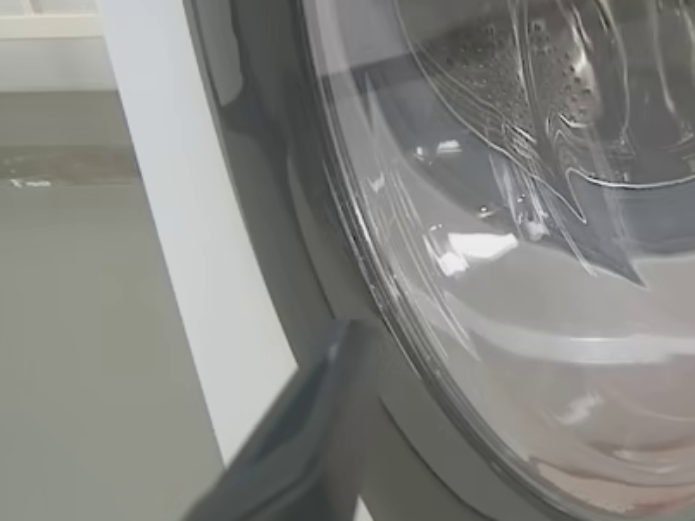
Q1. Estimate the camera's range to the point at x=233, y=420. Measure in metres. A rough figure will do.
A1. 0.64 metres

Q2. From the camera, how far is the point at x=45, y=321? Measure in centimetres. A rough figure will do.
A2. 119 centimetres

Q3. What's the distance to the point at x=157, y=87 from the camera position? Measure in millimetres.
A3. 523 millimetres

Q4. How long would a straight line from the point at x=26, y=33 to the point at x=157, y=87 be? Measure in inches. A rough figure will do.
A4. 47 inches

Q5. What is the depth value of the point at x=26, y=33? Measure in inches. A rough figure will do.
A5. 63 inches

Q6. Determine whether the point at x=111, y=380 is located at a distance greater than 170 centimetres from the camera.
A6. no

